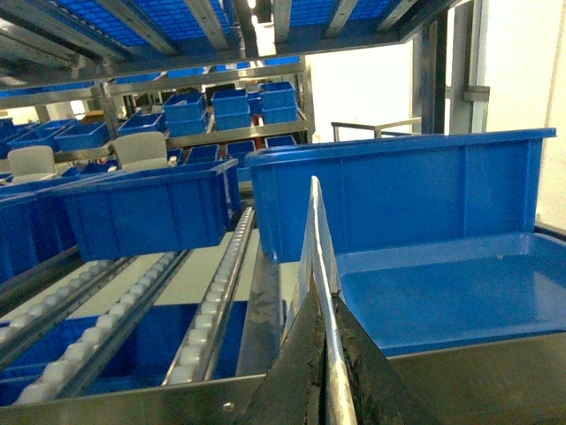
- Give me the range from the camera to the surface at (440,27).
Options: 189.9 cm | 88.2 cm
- 88.2 cm
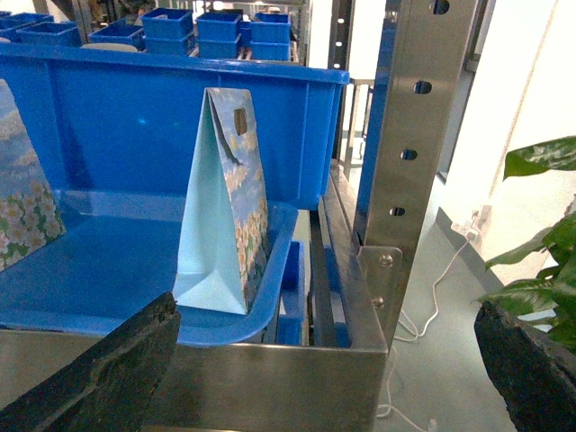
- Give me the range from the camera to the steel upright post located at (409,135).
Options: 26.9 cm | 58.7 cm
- 26.9 cm
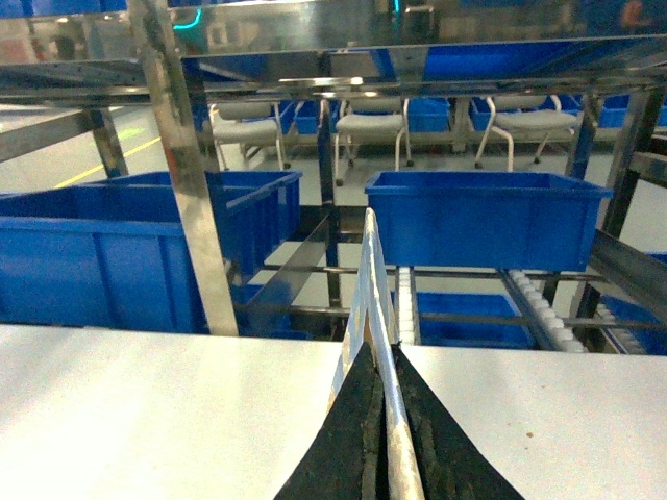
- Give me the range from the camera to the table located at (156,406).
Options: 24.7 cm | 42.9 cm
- 42.9 cm
